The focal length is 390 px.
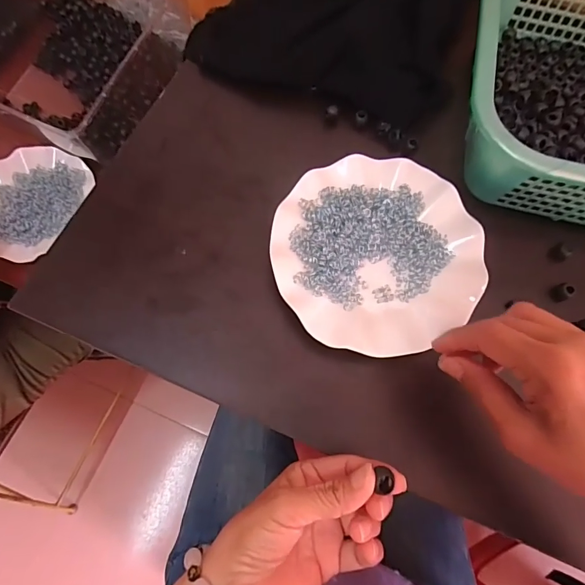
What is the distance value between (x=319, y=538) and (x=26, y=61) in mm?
855

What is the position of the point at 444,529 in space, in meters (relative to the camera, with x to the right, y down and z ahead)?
(0.167, 0.261, 0.430)

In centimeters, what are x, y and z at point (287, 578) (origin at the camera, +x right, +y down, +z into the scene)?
(-0.3, 18.2, 25.0)

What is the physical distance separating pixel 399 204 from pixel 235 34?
0.256 metres

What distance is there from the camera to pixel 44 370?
635 millimetres

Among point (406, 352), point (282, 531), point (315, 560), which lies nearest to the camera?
point (282, 531)

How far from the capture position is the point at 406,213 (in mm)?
361

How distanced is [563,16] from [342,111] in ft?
0.886

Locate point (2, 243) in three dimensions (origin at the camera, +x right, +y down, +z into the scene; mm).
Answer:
(-413, -70, 557)

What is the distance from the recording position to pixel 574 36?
0.437 metres

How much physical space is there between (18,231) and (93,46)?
335 millimetres

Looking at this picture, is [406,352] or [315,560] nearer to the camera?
[315,560]

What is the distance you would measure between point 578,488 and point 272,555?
0.555 feet

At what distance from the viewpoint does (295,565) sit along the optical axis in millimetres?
257

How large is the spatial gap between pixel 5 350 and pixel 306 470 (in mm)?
566

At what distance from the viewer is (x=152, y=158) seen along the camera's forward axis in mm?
369

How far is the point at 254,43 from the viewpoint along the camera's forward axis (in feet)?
1.368

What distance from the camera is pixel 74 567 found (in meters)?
1.117

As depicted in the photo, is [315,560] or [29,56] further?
[29,56]

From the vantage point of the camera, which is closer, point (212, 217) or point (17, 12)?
point (212, 217)

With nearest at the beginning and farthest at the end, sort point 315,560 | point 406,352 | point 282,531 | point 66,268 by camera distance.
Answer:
point 282,531, point 315,560, point 406,352, point 66,268

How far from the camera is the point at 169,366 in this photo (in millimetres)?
322

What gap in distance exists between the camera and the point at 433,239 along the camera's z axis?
354 millimetres
